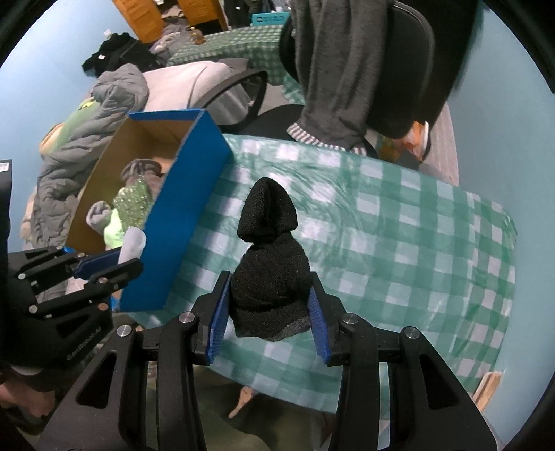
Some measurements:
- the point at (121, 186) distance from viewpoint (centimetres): 37
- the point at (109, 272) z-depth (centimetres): 12
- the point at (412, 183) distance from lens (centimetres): 28
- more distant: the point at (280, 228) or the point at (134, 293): point at (134, 293)
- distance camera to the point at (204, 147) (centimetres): 29
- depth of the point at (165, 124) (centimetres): 33
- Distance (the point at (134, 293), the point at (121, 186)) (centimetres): 26
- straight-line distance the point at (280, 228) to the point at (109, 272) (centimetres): 13
